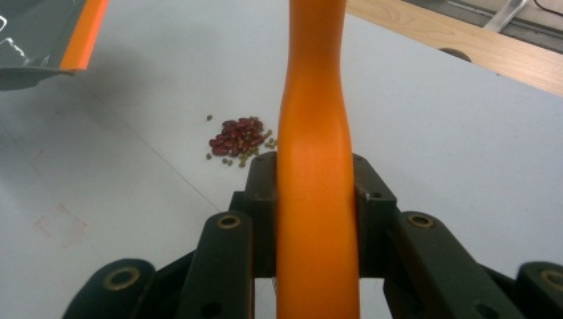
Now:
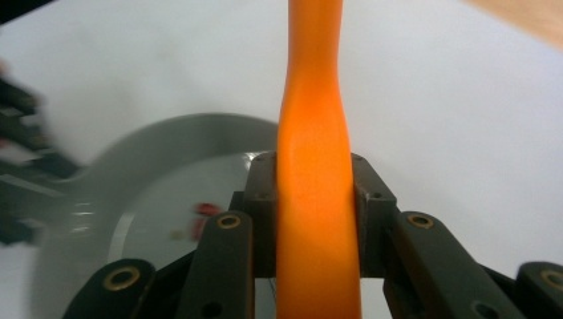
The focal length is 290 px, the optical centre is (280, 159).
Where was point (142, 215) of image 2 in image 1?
[85, 131]
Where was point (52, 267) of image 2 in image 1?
[23, 168]
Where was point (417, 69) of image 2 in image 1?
[261, 30]
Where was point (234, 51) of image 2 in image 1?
[145, 36]
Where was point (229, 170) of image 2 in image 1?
[142, 99]
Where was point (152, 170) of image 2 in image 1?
[90, 106]
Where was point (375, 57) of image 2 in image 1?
[236, 28]
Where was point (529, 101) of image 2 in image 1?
hidden
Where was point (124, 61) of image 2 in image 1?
hidden
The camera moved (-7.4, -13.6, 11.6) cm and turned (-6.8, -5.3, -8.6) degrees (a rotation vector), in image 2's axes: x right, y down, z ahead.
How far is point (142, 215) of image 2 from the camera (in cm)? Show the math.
Match in image 1: (85, 131)
Lens distortion: small
Corrected for the turn = (85, 131) rotated by (6.8, 5.3, 8.6) degrees = (126, 72)
Parallax in y = 72 − 215 = -143 px
Pixels from centre = 72 − 159 = -87 px
Depth = (focal length × move down − pixels from centre × move ahead) ÷ parallax = (290 × (-13.6) − (-87) × 11.6) ÷ (-143) = (-3944 − (-1009.2)) ÷ (-143) = -2934.8 ÷ (-143) = 20.5 cm
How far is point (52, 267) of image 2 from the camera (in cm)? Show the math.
Match in image 1: (23, 168)
Lens distortion: small
Corrected for the turn = (23, 168) rotated by (6.8, 5.3, 8.6) degrees = (69, 100)
Parallax in y = 100 − 267 = -167 px
Pixels from centre = 100 − 159 = -59 px
Depth = (focal length × move down − pixels from centre × move ahead) ÷ parallax = (290 × (-13.6) − (-59) × 11.6) ÷ (-167) = (-3944 − (-684.4)) ÷ (-167) = -3259.6 ÷ (-167) = 19.5 cm
